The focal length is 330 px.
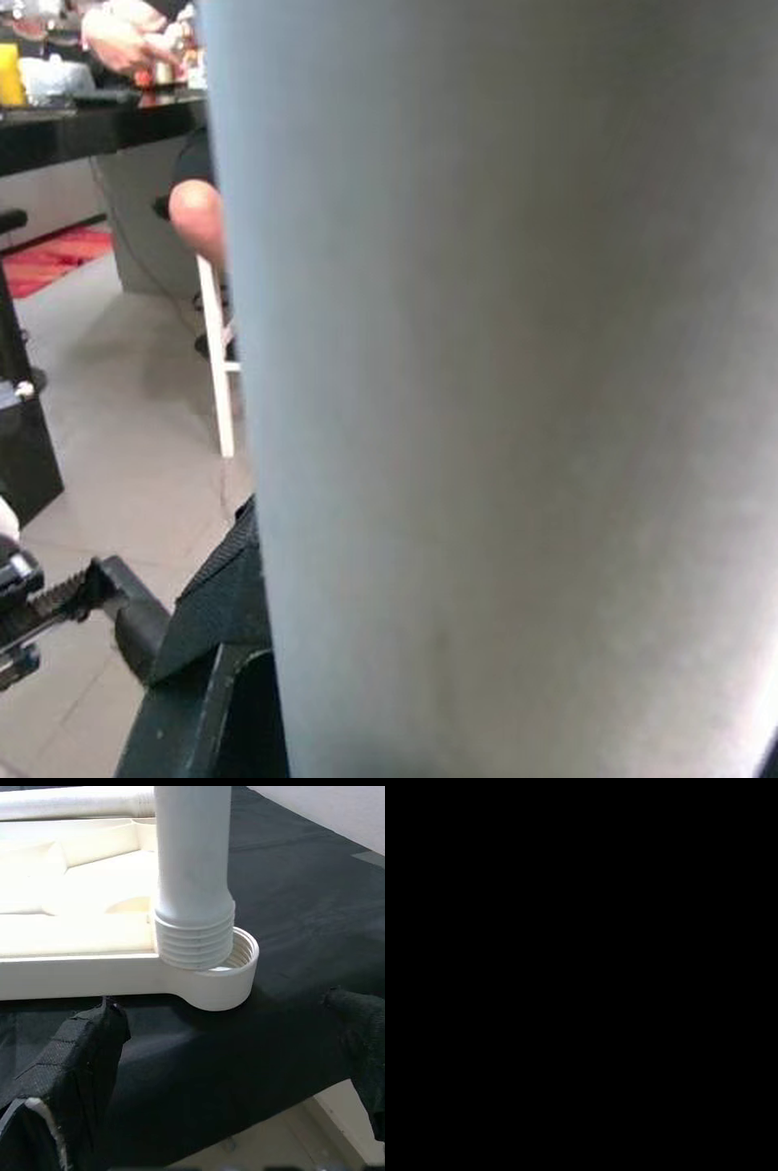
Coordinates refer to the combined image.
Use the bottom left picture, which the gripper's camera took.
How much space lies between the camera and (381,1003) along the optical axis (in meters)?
0.082

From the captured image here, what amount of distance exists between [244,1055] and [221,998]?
0.045 m

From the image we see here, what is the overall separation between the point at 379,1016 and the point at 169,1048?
0.146 meters

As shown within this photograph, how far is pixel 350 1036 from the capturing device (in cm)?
9.0

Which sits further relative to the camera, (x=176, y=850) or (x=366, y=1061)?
(x=176, y=850)

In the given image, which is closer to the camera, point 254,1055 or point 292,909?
point 254,1055

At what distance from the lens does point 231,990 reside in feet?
0.690

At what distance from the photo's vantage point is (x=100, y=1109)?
0.266ft

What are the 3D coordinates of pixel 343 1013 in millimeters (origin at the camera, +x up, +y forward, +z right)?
(-10, 94, 45)

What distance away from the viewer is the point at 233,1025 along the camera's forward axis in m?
0.215

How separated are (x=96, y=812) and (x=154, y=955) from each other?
11.48 inches

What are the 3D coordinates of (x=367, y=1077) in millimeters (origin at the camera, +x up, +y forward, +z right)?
(-25, 80, 44)

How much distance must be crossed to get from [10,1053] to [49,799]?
34.7 centimetres

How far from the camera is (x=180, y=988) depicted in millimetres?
219

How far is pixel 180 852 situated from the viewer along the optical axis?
0.168 meters

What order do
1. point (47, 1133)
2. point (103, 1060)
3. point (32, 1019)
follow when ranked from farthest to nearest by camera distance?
1. point (32, 1019)
2. point (103, 1060)
3. point (47, 1133)

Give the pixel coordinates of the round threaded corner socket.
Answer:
(225, 966)

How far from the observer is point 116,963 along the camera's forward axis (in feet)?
0.694
